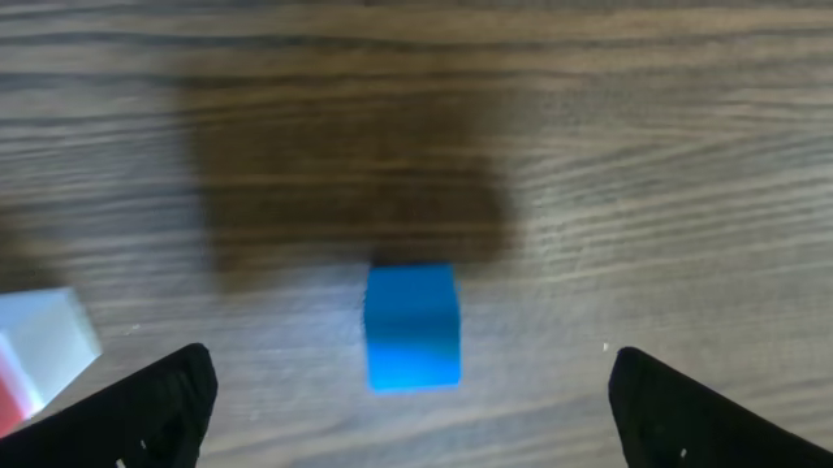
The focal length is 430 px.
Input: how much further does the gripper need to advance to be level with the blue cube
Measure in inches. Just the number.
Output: 0.6
